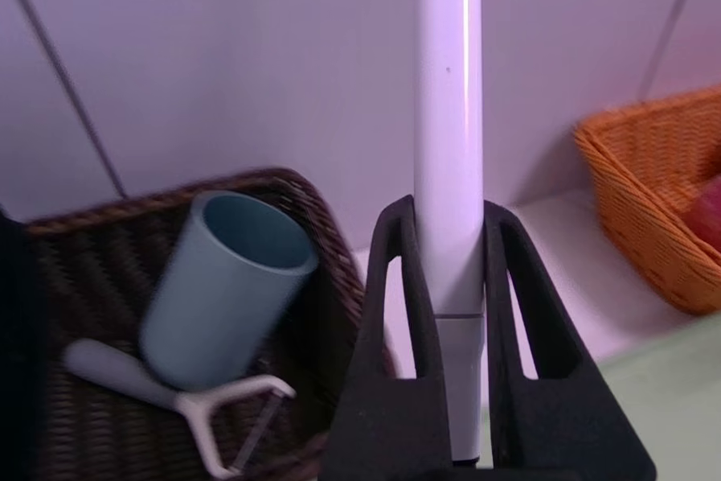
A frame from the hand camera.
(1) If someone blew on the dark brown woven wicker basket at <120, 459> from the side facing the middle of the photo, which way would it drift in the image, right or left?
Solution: Left.
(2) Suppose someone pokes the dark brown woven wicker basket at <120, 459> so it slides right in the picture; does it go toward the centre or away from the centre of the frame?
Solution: Toward the centre.
